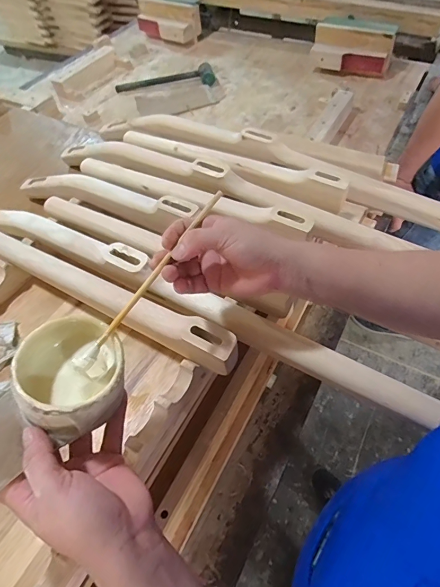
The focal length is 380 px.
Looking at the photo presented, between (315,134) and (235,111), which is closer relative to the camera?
(315,134)

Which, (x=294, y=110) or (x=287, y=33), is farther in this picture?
(x=287, y=33)

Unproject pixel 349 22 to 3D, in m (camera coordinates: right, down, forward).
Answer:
(0.433, -0.903, 1.192)

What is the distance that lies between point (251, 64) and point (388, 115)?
531mm

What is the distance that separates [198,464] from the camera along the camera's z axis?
533 millimetres

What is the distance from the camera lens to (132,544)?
0.271 metres

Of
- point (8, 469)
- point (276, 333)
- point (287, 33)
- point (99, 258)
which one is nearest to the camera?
point (8, 469)

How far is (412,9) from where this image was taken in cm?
114.6

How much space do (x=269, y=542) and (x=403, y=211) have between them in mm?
1082

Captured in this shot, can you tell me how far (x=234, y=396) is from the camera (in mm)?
583

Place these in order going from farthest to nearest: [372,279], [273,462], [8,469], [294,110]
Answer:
[294,110] → [273,462] → [372,279] → [8,469]

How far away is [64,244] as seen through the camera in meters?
0.542

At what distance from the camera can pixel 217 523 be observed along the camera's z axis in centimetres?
56.5

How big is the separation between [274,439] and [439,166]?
2.472 feet

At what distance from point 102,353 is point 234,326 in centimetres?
16.3

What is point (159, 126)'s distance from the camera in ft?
2.326

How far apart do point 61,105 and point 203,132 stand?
2.716ft

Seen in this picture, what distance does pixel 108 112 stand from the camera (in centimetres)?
118.2

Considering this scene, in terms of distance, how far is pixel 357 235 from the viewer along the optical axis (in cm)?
50.5

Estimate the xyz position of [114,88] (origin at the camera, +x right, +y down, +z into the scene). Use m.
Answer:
(-0.350, -0.684, 1.255)

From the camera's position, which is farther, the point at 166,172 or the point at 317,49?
the point at 317,49

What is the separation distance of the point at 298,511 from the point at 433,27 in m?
1.625

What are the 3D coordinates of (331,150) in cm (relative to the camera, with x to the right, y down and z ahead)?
(21.8, -27.9, 71.7)
